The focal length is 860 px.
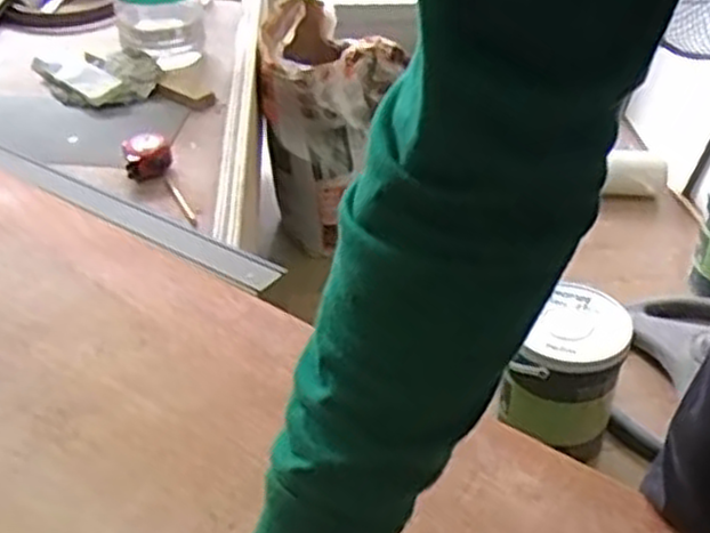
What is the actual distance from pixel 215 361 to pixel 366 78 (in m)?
0.88

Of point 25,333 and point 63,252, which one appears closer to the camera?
point 25,333

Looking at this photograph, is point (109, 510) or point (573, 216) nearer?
point (573, 216)

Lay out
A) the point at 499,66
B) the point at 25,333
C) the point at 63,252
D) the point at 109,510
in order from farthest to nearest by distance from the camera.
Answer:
the point at 63,252 → the point at 25,333 → the point at 109,510 → the point at 499,66

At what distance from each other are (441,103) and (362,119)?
127.5cm

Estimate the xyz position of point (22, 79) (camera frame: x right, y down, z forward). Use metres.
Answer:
(-0.572, -0.322, 1.514)

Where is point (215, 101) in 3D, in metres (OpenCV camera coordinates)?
(-0.230, -0.273, 1.442)

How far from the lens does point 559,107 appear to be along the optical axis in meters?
0.32

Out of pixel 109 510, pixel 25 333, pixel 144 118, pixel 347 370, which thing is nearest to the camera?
pixel 347 370

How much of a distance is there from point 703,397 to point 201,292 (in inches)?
20.54

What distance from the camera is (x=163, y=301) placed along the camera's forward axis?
0.91m

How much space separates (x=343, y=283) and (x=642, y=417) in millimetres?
1135

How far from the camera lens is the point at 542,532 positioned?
2.190ft

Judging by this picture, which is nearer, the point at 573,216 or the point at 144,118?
the point at 573,216

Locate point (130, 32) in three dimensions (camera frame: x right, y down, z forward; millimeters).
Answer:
(-399, -417, 1563)

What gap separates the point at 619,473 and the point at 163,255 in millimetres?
761

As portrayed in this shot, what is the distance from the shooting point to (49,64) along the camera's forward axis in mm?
1547

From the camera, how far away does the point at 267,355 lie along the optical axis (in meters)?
0.82

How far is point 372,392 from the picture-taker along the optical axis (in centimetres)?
34.9

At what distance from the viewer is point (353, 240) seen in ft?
1.15

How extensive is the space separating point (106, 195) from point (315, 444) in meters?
0.90

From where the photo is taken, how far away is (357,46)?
5.192ft

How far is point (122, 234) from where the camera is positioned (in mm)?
1029
